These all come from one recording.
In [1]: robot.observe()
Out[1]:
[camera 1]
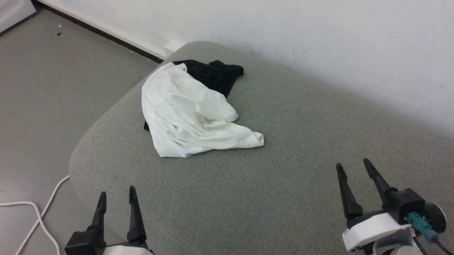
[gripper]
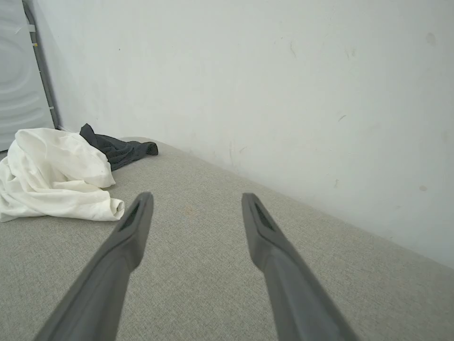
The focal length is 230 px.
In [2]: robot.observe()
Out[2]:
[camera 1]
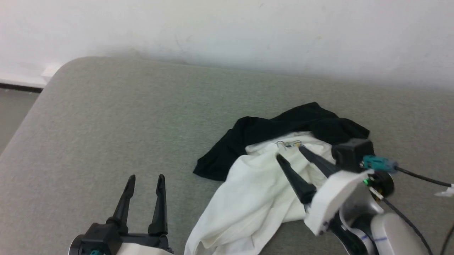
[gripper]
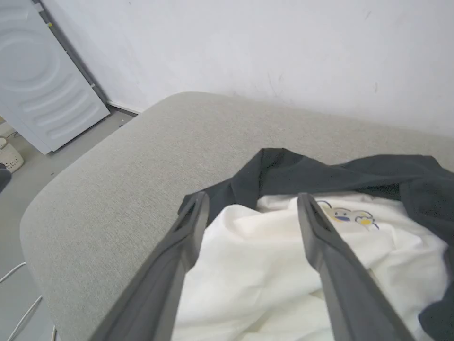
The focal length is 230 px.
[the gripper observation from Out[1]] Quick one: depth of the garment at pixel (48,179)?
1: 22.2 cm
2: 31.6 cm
2
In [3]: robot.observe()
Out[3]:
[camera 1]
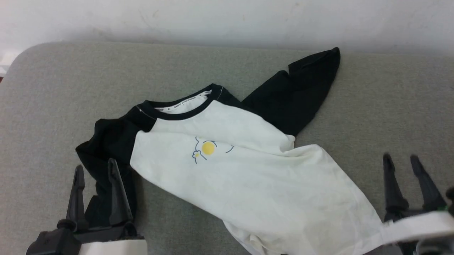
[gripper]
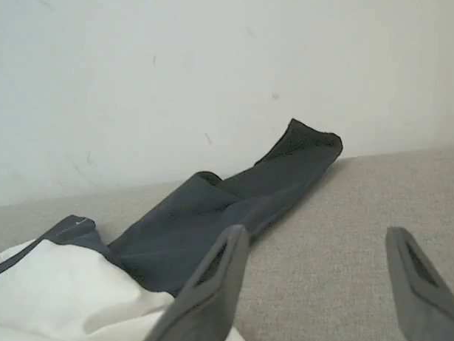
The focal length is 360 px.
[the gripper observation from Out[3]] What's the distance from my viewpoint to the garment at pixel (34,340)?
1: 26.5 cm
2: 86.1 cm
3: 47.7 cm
1
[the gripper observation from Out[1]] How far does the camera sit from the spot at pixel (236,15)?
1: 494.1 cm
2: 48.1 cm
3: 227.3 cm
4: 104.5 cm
2
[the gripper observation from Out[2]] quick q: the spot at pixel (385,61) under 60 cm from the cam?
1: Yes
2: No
1
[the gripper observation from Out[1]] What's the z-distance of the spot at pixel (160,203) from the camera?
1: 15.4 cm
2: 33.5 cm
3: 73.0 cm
2
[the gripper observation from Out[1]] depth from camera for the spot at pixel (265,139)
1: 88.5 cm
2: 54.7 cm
2
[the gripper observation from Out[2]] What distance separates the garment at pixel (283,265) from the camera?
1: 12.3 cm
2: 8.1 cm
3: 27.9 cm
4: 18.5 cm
4
